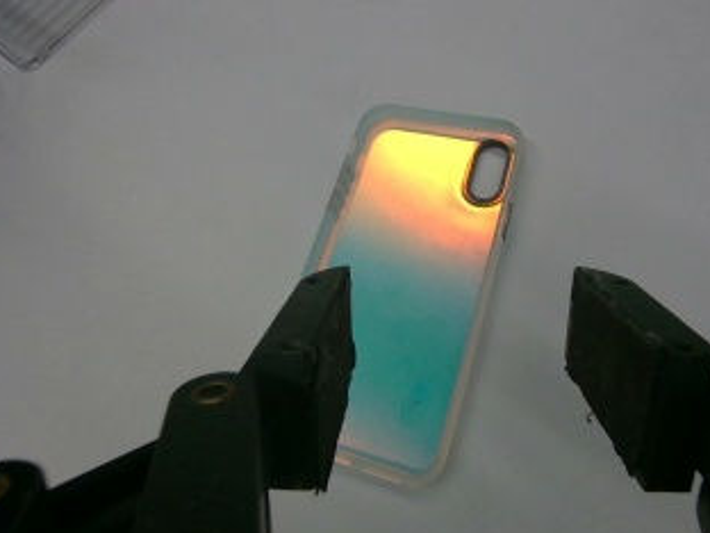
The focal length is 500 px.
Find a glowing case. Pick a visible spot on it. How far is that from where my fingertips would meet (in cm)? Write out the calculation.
Where the fingertips would meet: at (457, 301), depth ≈ 11.2 cm
Glowing case: at (413, 228), depth ≈ 20.6 cm
Forward = object depth − fingertip depth = 20.6 − 11.2 = 9.4 cm
Right of the fingertips ≈ -1.1 cm
Down from the fingertips ≈ -2.5 cm
Distance = √(forward² + right² + down²) = √(9.4² + (-1.1)² + (-2.5)²) = 9.8 cm
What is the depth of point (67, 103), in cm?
25.8
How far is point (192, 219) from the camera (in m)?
0.223
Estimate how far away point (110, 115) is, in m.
0.251
